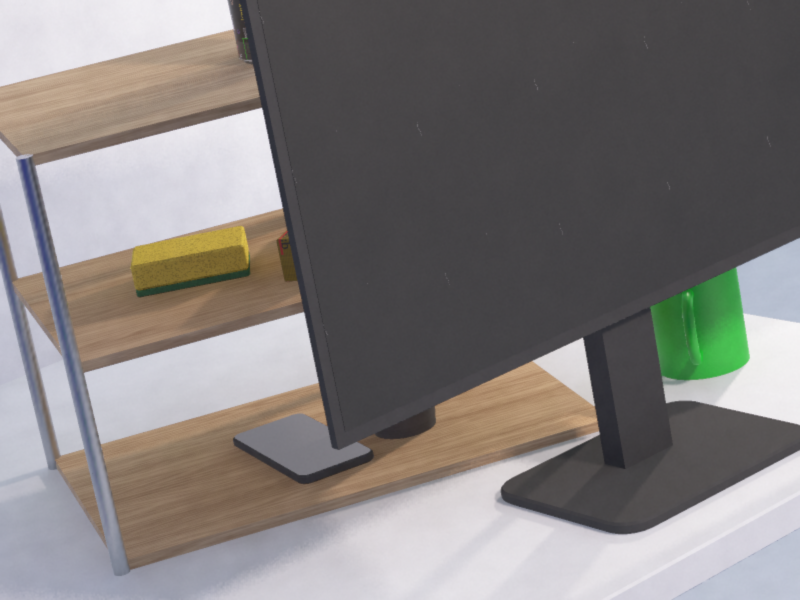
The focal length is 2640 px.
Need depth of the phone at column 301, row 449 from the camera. 7.6 feet
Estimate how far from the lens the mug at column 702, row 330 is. 7.7 feet
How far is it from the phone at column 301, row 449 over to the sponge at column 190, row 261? 0.7 feet
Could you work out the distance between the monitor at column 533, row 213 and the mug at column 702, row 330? 1.1 feet
